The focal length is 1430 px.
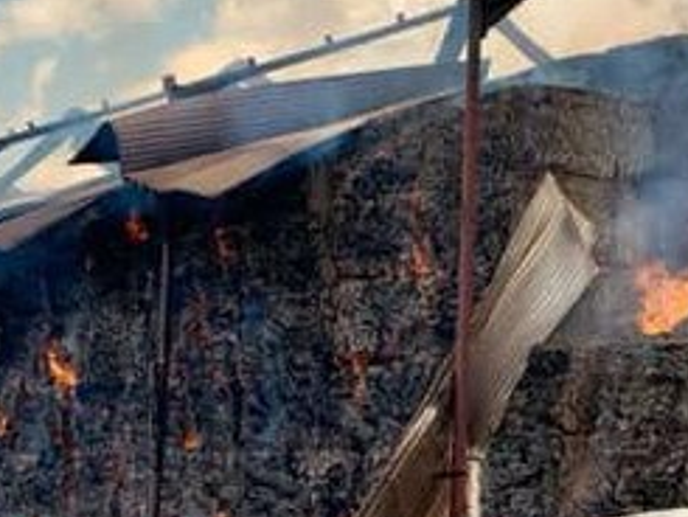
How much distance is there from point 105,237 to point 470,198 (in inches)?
299

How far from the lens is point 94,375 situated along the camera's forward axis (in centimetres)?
1874

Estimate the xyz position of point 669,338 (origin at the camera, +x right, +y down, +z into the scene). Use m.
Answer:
(3.15, 0.77, 13.75)

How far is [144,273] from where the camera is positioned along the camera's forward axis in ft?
59.6

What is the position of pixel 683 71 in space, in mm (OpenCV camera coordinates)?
(3828, -2098, 16212)

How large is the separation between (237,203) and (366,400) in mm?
3167

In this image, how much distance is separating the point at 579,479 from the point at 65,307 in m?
8.74

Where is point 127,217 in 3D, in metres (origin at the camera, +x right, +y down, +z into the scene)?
(-2.74, -0.51, 18.30)

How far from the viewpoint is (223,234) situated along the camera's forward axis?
16924 mm

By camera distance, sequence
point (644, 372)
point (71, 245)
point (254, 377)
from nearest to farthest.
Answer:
point (644, 372) → point (254, 377) → point (71, 245)

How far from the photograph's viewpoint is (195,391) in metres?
17.0

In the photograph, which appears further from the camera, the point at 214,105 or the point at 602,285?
the point at 214,105

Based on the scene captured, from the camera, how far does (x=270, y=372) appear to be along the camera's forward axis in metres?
16.0

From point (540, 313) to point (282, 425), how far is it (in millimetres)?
3560

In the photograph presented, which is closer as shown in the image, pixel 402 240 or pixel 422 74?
pixel 402 240

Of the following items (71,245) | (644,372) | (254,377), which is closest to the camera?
(644,372)

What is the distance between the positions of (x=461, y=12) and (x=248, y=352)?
571 cm

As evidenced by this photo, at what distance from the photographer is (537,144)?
14267 mm

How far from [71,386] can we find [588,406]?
8.27 metres

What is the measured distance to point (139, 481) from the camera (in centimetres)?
1770

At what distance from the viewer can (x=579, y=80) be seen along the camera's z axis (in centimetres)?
1702

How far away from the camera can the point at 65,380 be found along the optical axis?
19.2 m
